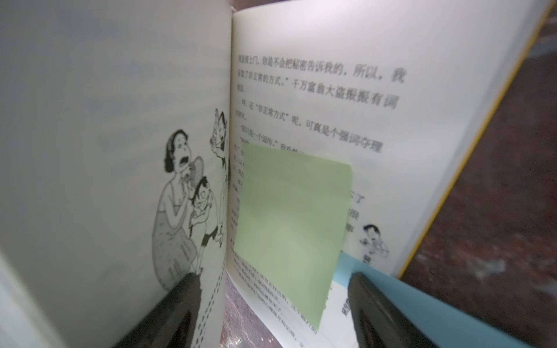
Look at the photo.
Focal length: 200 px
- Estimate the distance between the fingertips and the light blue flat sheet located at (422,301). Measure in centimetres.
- Approximately 6.2 cm.
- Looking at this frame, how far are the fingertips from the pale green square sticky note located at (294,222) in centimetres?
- 3.0 cm from the fingertips.
